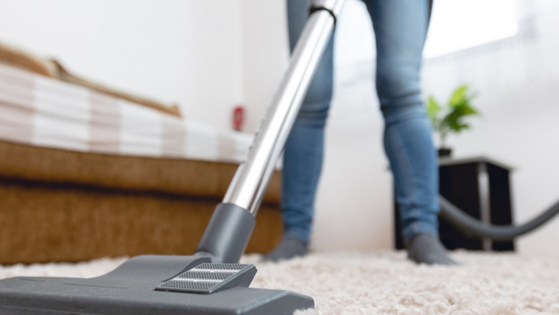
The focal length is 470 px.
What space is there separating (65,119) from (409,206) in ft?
2.66

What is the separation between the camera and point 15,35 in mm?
1947

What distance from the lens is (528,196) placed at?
1710 millimetres

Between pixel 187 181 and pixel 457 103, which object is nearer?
pixel 187 181

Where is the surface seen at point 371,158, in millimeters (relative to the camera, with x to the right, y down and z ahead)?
(435, 8, 2183)

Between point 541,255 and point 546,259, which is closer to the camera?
point 546,259

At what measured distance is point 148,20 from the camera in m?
2.48

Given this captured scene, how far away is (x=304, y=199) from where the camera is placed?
99 cm

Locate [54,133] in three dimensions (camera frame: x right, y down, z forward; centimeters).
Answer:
(-52, -5, 109)

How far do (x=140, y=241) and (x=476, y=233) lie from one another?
0.97 metres

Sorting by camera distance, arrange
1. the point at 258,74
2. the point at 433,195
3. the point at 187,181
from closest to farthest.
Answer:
1. the point at 433,195
2. the point at 187,181
3. the point at 258,74

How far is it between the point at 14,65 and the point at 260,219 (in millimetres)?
879

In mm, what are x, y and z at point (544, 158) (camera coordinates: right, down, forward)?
(972, 6, 1690)

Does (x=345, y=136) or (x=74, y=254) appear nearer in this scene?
(x=74, y=254)

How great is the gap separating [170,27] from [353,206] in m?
1.39

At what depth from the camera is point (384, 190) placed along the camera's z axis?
2.11 meters

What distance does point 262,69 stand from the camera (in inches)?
111

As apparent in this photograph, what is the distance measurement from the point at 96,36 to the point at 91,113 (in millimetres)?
1229

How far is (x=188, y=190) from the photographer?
4.40 ft

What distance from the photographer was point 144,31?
245cm

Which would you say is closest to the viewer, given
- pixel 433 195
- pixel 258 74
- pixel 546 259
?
pixel 433 195

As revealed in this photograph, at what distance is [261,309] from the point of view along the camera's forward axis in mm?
258

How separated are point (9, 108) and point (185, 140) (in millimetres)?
448
